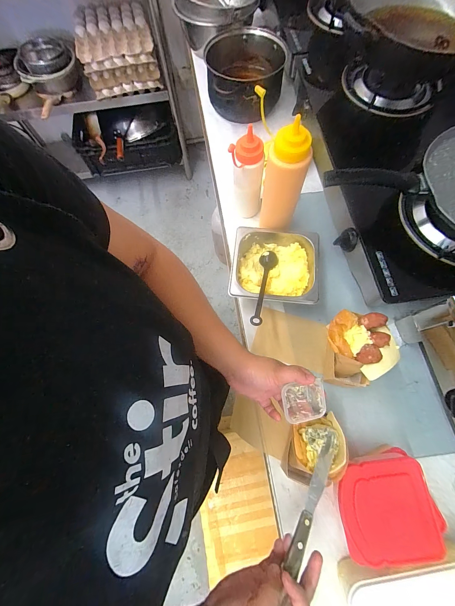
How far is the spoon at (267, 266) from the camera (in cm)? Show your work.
Edges: (270, 251), (258, 326)
Physical size parallel to the image plane ≈ 15.1 cm
Size in the image = √((270 − 258)² + (326 − 251)²) = 76 px
Focal length ≈ 250 px
Distance = focal length × physical size / size in the image = 250 × 15.1 / 76 = 49.7 cm
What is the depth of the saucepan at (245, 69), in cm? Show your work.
Edges: (245, 27), (245, 124)
Physical size parallel to the image plane ≈ 26.6 cm
Size in the image = 124 − 27 = 97 px
Distance = focal length × physical size / size in the image = 250 × 26.6 / 97 = 68.6 cm
